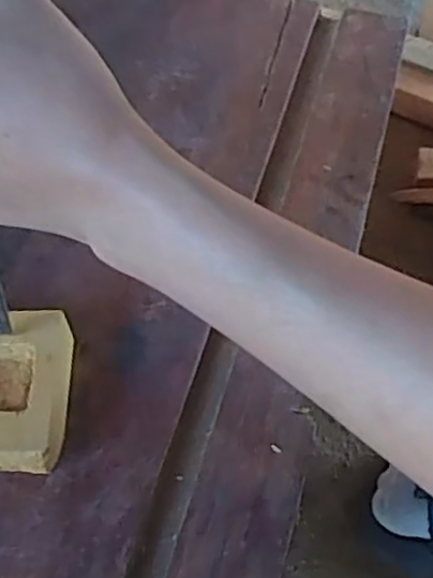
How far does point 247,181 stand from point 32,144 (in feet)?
0.861

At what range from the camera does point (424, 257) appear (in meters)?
0.670

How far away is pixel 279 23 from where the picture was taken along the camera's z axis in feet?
2.003

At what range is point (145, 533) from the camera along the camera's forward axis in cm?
35.8

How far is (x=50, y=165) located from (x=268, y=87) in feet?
1.102

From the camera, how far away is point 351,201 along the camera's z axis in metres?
0.489

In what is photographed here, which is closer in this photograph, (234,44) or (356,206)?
(356,206)

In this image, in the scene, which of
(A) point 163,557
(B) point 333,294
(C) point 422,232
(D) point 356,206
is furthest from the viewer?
(C) point 422,232

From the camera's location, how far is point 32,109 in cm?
24.7

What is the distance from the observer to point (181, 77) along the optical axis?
1.857ft

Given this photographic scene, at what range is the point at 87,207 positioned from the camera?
0.256m

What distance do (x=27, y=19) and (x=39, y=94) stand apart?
2.7 centimetres

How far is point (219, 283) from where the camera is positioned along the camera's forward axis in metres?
0.238

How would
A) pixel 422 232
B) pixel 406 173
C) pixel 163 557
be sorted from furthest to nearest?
pixel 406 173 > pixel 422 232 > pixel 163 557

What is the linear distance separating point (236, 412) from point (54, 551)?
11.8cm

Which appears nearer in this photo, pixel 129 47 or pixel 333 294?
pixel 333 294

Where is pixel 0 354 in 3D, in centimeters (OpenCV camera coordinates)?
(-11.2, 3.5, 39.3)

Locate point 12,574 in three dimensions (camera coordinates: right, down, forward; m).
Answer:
(-0.097, 0.135, 0.342)

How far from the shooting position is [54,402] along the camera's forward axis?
37.1cm

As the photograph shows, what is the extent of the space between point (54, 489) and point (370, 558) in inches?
10.61

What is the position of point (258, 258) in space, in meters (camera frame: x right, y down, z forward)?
(0.014, -0.009, 0.234)

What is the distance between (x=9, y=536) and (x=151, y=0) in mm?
446

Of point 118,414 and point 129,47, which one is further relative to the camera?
point 129,47
